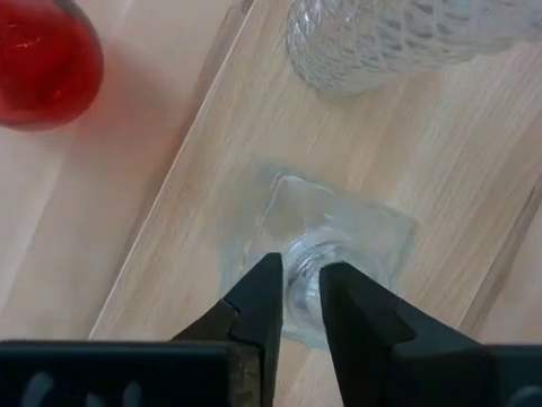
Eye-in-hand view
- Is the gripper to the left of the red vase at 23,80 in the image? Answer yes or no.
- No
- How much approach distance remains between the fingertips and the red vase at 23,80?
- 2.0 in
